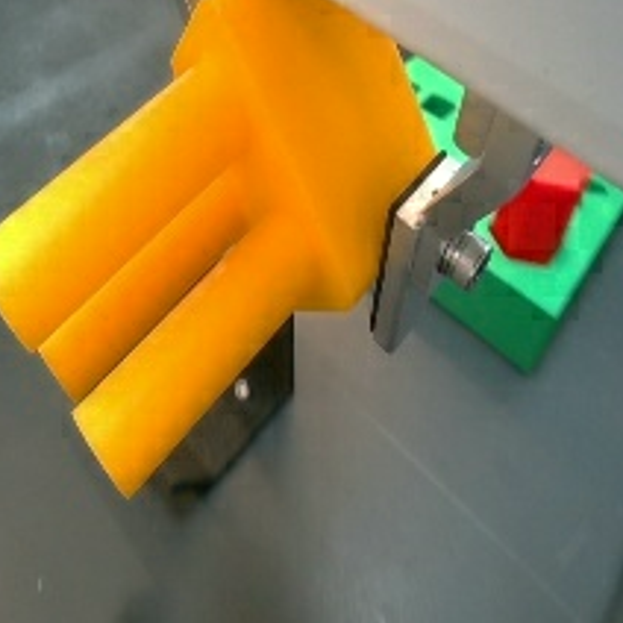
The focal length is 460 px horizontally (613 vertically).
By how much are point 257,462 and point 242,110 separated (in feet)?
0.73

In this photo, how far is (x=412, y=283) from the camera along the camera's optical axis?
12.6 centimetres

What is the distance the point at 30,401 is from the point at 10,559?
90mm

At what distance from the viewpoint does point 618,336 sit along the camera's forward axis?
0.37 m

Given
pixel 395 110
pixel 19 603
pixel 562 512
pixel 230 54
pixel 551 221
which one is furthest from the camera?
pixel 551 221

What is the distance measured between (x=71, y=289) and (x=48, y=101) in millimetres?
430

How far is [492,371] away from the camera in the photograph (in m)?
0.35

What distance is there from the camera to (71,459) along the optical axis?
30.3 centimetres

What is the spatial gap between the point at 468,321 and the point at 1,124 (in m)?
0.44

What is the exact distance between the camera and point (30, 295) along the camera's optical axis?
92mm

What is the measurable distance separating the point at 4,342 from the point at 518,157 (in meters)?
0.39

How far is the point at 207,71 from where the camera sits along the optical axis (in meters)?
0.11

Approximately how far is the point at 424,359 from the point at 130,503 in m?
0.22

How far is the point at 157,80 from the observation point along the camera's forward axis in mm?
500

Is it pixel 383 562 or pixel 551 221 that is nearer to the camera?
pixel 383 562

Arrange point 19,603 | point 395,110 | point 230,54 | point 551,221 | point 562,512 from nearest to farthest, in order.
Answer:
1. point 230,54
2. point 395,110
3. point 19,603
4. point 562,512
5. point 551,221

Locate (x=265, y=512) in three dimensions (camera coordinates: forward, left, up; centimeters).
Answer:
(28.9, 2.9, -9.6)

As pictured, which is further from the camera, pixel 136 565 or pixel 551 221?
pixel 551 221

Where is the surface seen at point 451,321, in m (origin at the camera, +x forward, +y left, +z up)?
(0.374, -0.112, -0.006)

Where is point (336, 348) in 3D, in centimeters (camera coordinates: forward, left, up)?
(35.7, -1.9, -2.1)

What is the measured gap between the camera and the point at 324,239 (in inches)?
4.87

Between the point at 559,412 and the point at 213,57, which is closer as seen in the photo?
the point at 213,57

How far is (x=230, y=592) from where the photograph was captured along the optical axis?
263mm
